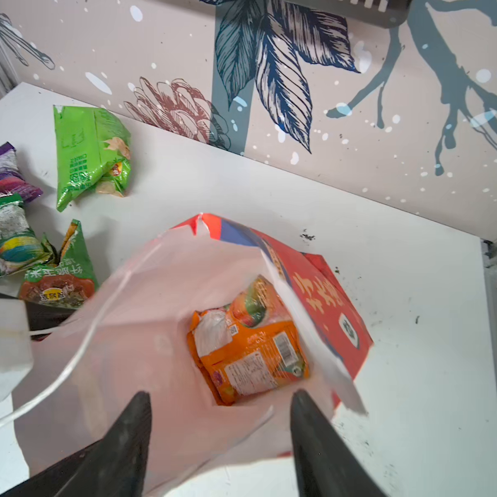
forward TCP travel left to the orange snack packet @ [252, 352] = 7.8 inches
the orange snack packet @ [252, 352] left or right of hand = Right
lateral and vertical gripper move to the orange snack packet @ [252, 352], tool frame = Right by 1.6 inches / down by 7.4 inches
